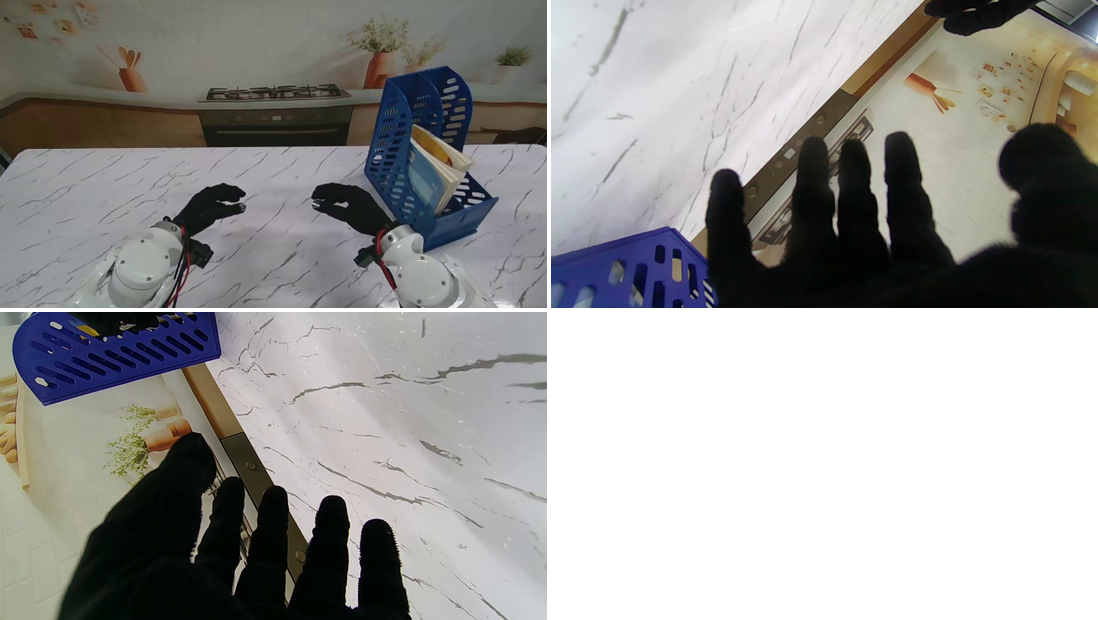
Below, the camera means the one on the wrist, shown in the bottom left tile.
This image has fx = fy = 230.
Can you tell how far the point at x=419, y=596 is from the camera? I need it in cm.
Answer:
20.3 cm
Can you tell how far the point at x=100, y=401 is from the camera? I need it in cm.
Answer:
73.5 cm
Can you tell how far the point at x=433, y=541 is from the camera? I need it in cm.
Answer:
16.9 cm
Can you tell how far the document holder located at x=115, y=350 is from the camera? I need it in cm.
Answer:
35.9 cm
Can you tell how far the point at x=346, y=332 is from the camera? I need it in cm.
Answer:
16.8 cm
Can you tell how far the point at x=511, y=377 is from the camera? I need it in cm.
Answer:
9.9 cm
